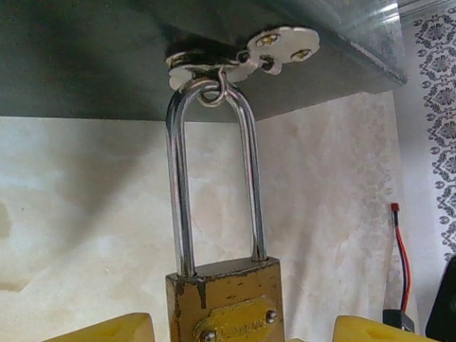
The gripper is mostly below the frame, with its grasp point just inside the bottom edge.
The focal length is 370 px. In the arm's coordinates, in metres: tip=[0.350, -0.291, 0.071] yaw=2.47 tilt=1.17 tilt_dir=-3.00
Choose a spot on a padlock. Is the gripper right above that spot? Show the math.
Padlock: pixel (226, 322)
Going straight down, the gripper lands at: (243, 333)
Offset right in the image ≈ -0.007 m
Offset up in the image ≈ 0.003 m
Image right, in the arm's axes = (cos(yaw), sin(yaw)) = (cos(2.47), sin(2.47)) = (-0.783, 0.622)
Image up, in the arm's axes = (-sin(yaw), cos(yaw)) = (-0.622, -0.783)
Move = offset right × image right + offset up × image up = -0.007 × (-0.783, 0.622) + 0.003 × (-0.622, -0.783) = (0.004, -0.007) m
New position = tip + move = (0.350, -0.291) + (0.004, -0.007) = (0.354, -0.298) m
Length of the move = √(0.004² + (-0.007)²) = 0.008 m
Lined up (within 0.02 m)? 0.008 < 0.02, so yes
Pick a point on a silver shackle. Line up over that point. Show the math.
Silver shackle: pixel (199, 87)
Going straight down, the gripper lands at: (243, 333)
Offset right in the image ≈ -0.020 m
Offset up in the image ≈ 0.059 m
Image right, in the arm's axes = (cos(yaw), sin(yaw)) = (cos(2.47), sin(2.47)) = (-0.783, 0.622)
Image up, in the arm's axes = (-sin(yaw), cos(yaw)) = (-0.622, -0.783)
Move = offset right × image right + offset up × image up = -0.020 × (-0.783, 0.622) + 0.059 × (-0.622, -0.783) = (-0.021, -0.059) m
New position = tip + move = (0.350, -0.291) + (-0.021, -0.059) = (0.329, -0.350) m
Length of the move = √((-0.021)² + (-0.059)²) = 0.063 m
Lined up already (within 0.02 m)? 0.063 ≥ 0.02, so no
